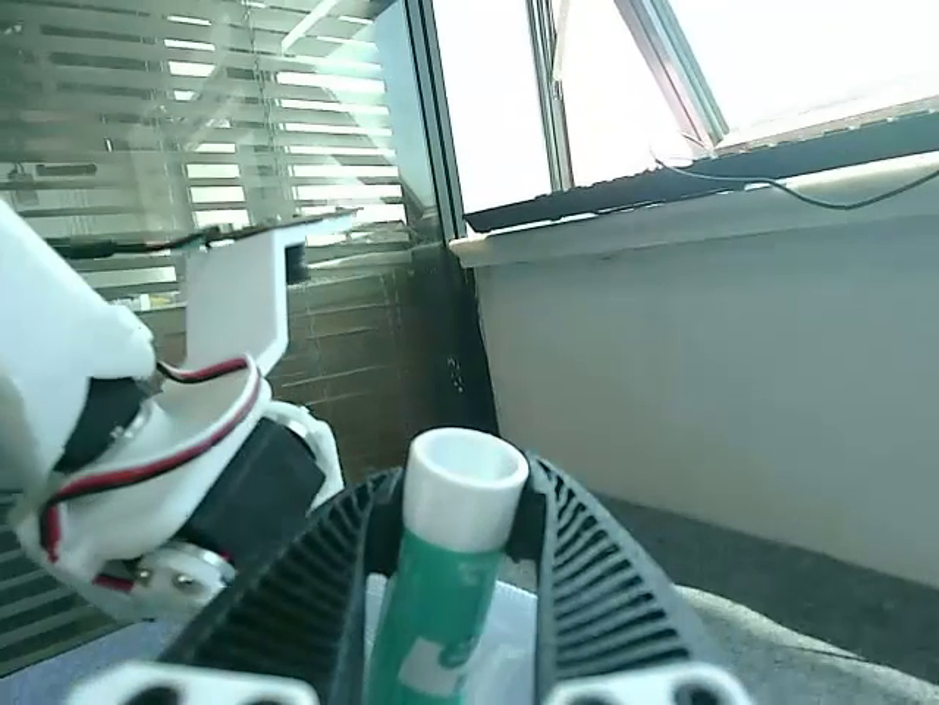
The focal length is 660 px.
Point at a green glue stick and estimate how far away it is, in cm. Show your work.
Position in the image: (418, 610)
Opposite edges: (397, 562), (495, 582)
Size in the image = √((495 - 397)² + (582 - 562)²) = 100 px
True size ≈ 1.8 cm
Depth = focal length · true size / size in the image = 660 · 1.8 / 100 = 11.9 cm
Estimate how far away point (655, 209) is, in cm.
48.9
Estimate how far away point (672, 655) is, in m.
0.081
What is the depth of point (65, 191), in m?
0.565
